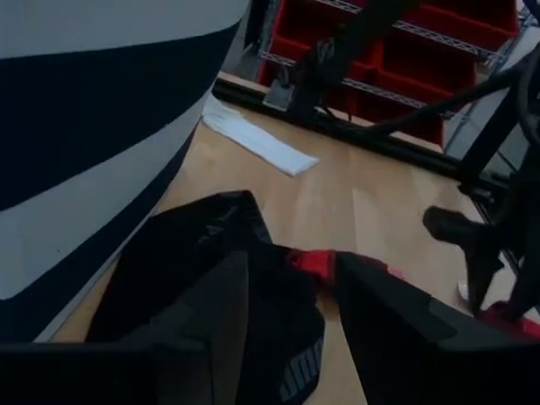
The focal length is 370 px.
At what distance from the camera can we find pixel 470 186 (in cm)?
74.5

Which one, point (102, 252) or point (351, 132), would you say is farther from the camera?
point (351, 132)

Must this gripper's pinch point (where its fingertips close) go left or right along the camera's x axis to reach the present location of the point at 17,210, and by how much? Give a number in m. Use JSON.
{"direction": "left", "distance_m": 0.120}

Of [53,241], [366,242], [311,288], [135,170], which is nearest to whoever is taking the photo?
[53,241]

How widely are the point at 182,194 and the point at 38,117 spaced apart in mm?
313

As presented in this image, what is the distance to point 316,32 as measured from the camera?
2.044 m

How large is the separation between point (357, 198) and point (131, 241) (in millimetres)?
354

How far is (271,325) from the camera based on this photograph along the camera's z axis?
308mm

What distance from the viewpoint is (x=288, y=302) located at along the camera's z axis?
0.328m

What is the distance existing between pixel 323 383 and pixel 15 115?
287 millimetres

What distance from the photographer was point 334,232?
19.02 inches

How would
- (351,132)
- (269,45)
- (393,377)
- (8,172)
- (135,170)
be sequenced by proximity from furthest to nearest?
(269,45), (351,132), (135,170), (8,172), (393,377)

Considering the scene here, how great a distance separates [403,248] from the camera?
1.644ft

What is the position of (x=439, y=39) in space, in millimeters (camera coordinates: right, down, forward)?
(876, -842, 1902)

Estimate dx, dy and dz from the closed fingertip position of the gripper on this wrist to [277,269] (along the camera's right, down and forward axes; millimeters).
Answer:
(0, 45, 242)

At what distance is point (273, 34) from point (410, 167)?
4.991 feet

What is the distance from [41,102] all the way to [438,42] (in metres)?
2.188

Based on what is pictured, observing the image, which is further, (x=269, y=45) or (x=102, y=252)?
(x=269, y=45)

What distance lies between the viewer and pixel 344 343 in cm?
34.1

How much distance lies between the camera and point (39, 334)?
243 millimetres

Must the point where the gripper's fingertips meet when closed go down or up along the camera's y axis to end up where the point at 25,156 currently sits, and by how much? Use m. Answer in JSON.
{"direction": "up", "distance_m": 0.038}

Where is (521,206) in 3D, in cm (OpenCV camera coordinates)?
(23.2, 0.4, 34.0)

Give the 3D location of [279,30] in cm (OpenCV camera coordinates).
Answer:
(5.2, -95.0, 201.9)

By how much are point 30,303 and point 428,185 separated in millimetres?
664

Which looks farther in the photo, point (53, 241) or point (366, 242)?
point (366, 242)

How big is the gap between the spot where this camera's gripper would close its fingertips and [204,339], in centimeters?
5.5

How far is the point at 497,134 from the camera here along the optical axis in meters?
0.701
